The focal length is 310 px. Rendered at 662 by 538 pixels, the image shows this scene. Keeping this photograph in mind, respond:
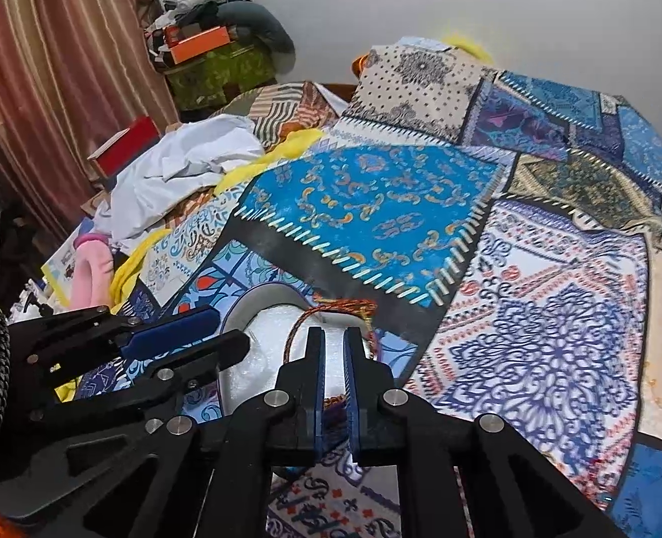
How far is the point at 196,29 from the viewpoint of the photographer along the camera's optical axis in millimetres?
1023

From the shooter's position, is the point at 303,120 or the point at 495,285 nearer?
the point at 495,285

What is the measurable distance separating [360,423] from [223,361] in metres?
0.082

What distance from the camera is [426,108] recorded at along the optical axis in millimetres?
454

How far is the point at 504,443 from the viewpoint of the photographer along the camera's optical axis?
57 millimetres

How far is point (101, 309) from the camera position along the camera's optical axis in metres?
0.137

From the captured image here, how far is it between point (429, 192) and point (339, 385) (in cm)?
20.4

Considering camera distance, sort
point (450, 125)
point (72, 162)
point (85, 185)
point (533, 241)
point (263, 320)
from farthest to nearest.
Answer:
point (85, 185)
point (72, 162)
point (450, 125)
point (533, 241)
point (263, 320)

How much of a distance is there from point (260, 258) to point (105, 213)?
0.668 metres

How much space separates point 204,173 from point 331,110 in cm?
46.0

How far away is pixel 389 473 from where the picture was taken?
0.121 metres

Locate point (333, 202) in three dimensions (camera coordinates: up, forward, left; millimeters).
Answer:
(61, 281, -2)

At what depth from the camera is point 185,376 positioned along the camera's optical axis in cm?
11.3

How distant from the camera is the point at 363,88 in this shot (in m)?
0.518

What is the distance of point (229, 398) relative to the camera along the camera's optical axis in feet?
0.525

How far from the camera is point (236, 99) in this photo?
1.008 m

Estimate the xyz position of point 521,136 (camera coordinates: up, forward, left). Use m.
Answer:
(0.239, 0.448, -0.348)

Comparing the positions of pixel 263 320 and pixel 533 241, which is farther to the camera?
pixel 533 241

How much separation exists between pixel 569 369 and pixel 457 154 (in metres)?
0.314

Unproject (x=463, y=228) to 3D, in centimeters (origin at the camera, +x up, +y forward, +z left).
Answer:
(3.3, 24.3, -11.1)

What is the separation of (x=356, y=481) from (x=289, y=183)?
0.844ft

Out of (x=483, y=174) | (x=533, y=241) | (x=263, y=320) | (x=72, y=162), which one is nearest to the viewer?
(x=263, y=320)

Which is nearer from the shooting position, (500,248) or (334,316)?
(334,316)
